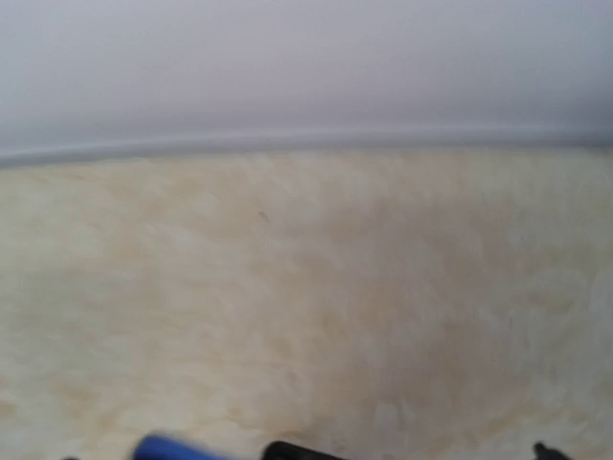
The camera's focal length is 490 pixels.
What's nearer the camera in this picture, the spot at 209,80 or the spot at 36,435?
the spot at 36,435
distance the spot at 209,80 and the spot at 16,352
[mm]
249 millimeters
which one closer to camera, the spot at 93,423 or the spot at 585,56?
the spot at 93,423
